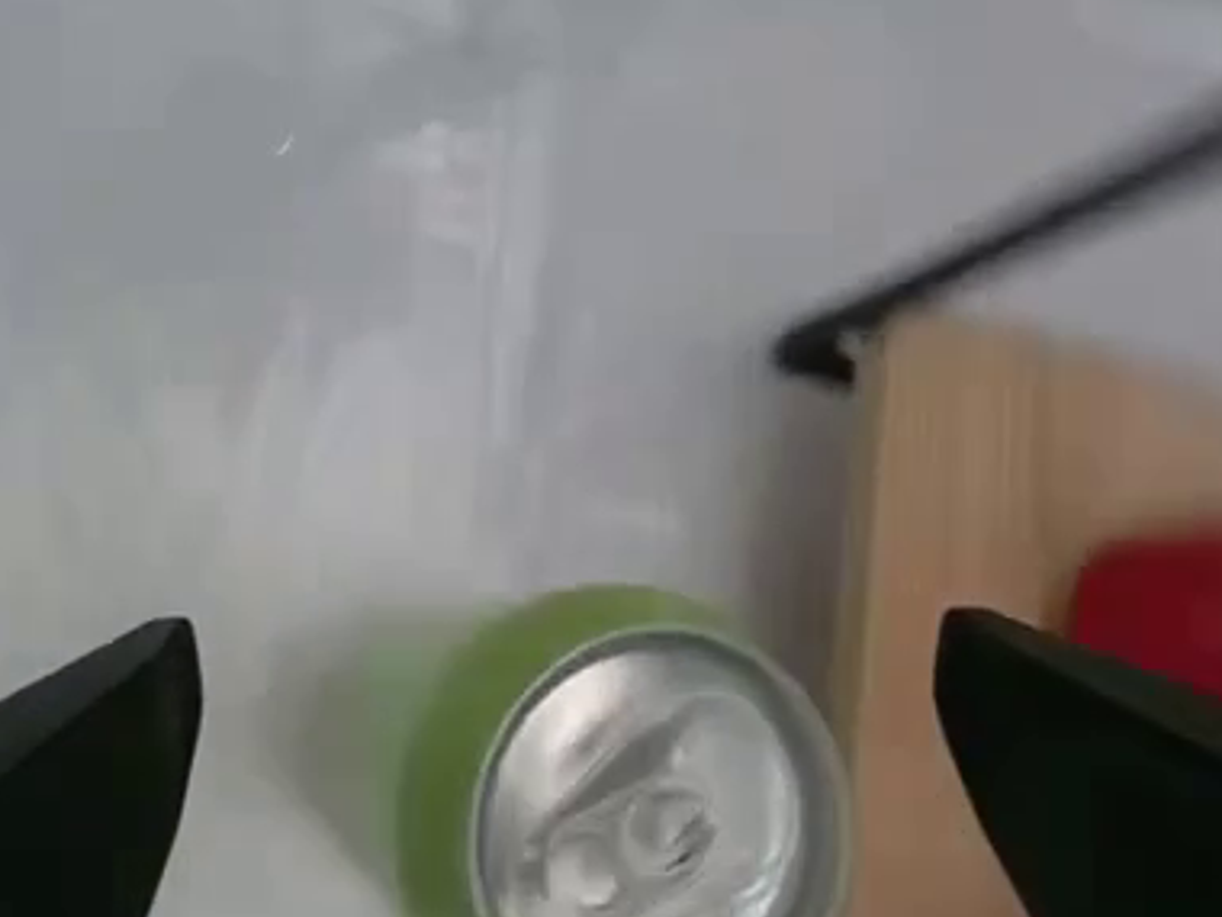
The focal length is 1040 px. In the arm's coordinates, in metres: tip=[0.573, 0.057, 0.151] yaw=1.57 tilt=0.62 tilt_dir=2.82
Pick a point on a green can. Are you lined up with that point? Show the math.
Green can: pixel (619, 809)
Spot straight below the gripper: (496, 696)
Gap right in the image: about 0.017 m
Gap up in the image: about -0.015 m
Image right, in the arm's axes = (cos(yaw), sin(yaw)) = (cos(1.57), sin(1.57)) = (0.001, 1.000)
Image up, in the arm's axes = (-sin(yaw), cos(yaw)) = (-1.000, 0.001)
Move = gap right * image right + gap up * image up = 0.017 * (0.001, 1.000) + (-0.015) * (-1.000, 0.001) = (0.015, 0.017) m
Target = tip + move = (0.573, 0.057) + (0.015, 0.017) = (0.588, 0.074) m
Distance to move = sqrt(0.015^2 + 0.017^2) = 0.023 m
Lined up (within 0.02 m)? 0.023 >= 0.02, so no
